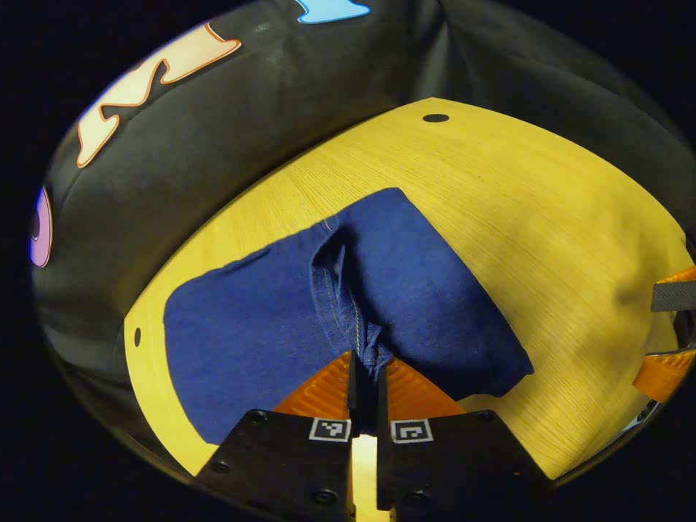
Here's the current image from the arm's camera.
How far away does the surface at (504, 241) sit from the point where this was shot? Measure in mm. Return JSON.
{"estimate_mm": 171}
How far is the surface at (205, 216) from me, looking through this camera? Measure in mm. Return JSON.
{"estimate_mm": 390}
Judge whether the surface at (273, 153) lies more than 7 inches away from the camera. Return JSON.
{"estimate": true}
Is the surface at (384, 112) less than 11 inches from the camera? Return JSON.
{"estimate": false}
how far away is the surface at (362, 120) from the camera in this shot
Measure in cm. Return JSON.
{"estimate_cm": 40.0}
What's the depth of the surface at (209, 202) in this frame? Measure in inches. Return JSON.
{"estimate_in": 14.7}
